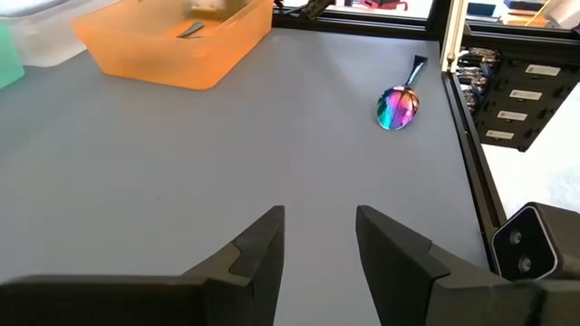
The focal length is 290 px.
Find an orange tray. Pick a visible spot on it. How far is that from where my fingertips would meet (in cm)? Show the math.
Where the fingertips would meet: pixel (319, 217), depth ≈ 11.0 cm
Orange tray: pixel (174, 66), depth ≈ 33.4 cm
Forward = object depth - fingertip depth = 33.4 - 11.0 = 22.4 cm
Right of the fingertips ≈ -14.5 cm
Down from the fingertips ≈ -13.3 cm
Distance = sqrt(forward^2 + right^2 + down^2) = sqrt(22.4^2 + (-14.5)^2 + (-13.3)^2) = 29.8 cm
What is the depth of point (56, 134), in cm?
30.2
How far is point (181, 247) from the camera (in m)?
0.211
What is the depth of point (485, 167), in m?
0.269
